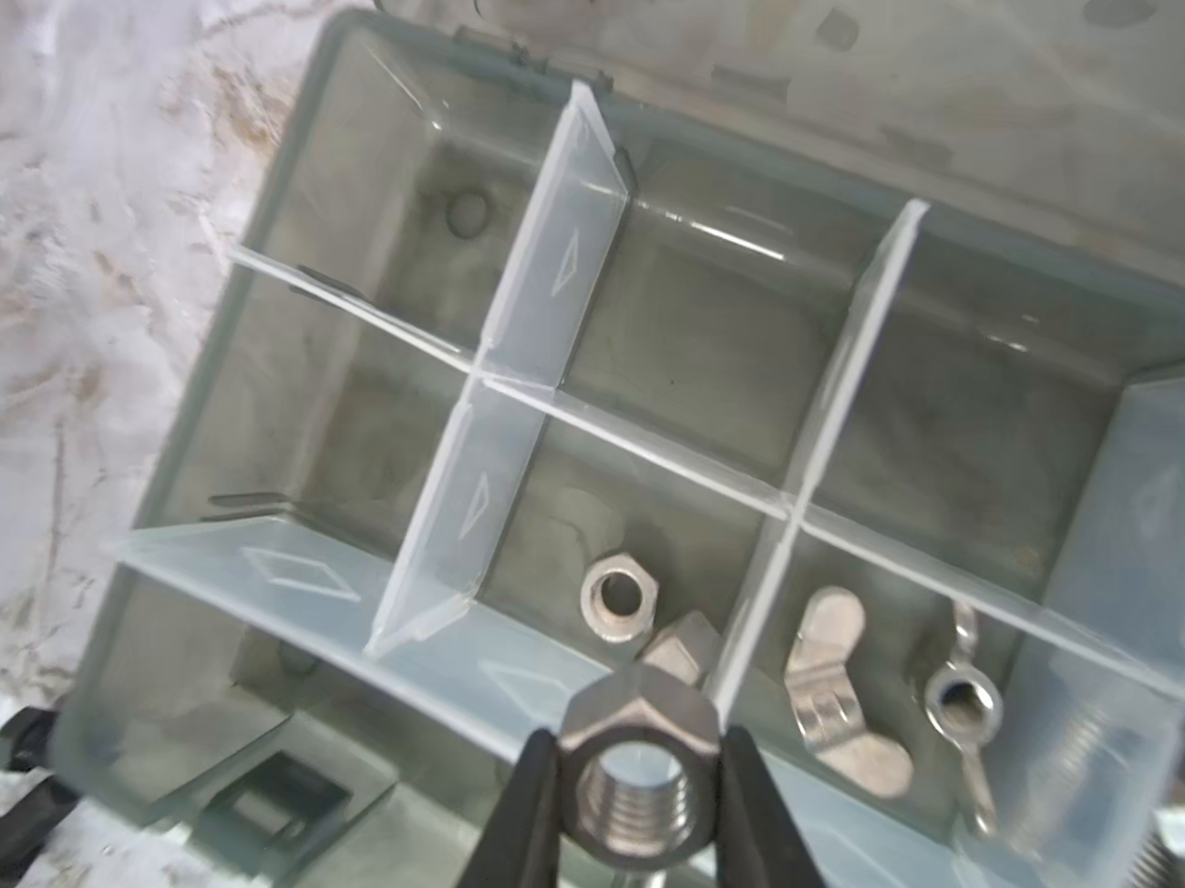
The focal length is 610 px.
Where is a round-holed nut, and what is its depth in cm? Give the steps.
Pixel: (644, 828)
Endpoints: (561, 767), (717, 767)
Size in the image = 717 - 561 = 156 px
Real size ≈ 2.2 cm
Distance = focal length × real size / size in the image = 610 × 2.2 / 156 = 8.6 cm
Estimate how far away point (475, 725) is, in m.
0.13
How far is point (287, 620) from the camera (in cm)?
13.6
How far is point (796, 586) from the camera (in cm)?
17.0
